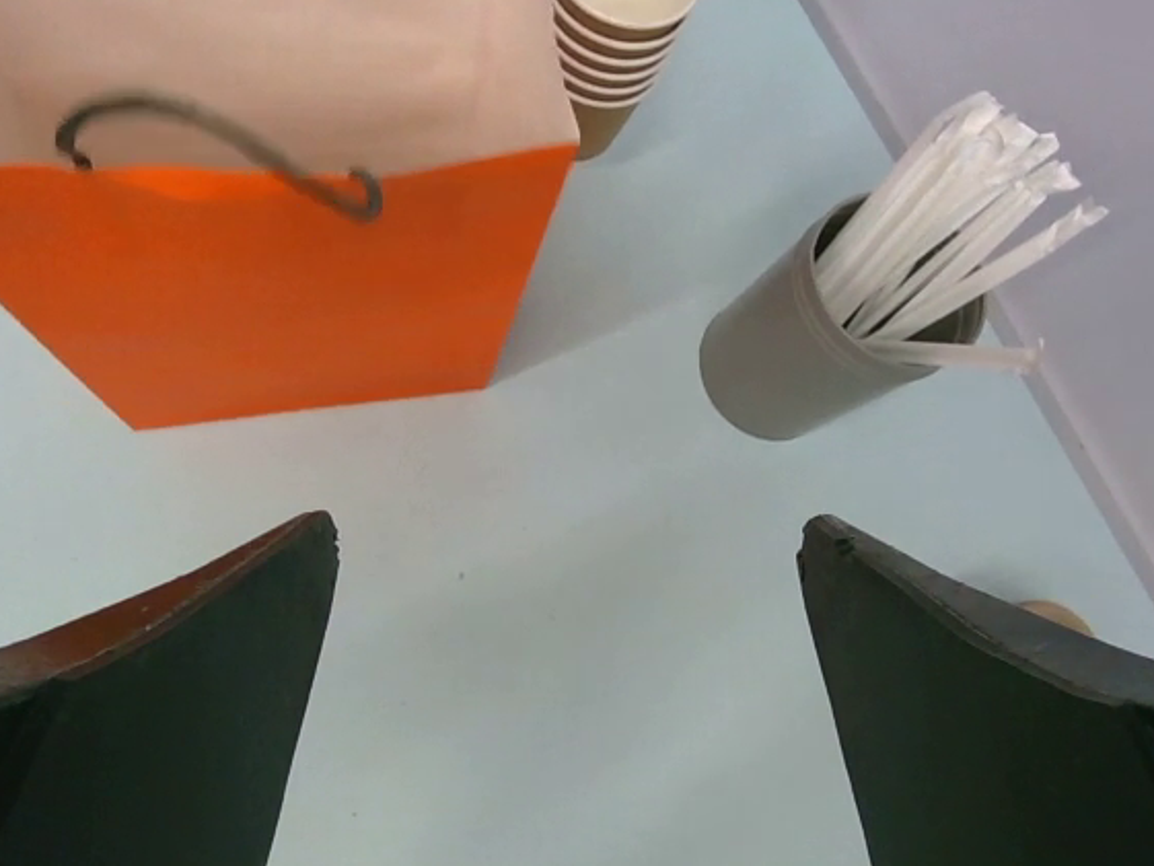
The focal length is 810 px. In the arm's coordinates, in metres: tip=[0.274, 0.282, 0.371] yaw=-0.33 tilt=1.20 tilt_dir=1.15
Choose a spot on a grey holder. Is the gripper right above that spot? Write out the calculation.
Grey holder: at (790, 363)
Spot straight below the gripper: (438, 638)
Gap right in the picture ≈ 0.184 m
Gap up in the picture ≈ 0.150 m
Picture right, in the arm's axes = (cos(yaw), sin(yaw)) = (cos(-0.33), sin(-0.33)) = (0.946, -0.324)
Picture up, in the arm's axes = (-sin(yaw), cos(yaw)) = (0.324, 0.946)
Move = gap right × picture right + gap up × picture up = 0.184 × (0.946, -0.324) + 0.150 × (0.324, 0.946) = (0.223, 0.082) m
Goal = tip + move = (0.274, 0.282) + (0.223, 0.082) = (0.497, 0.364) m
Length of the move = √(0.223² + 0.082²) = 0.238 m
Lined up (within 0.02 m)? 0.238 ≥ 0.02, so no
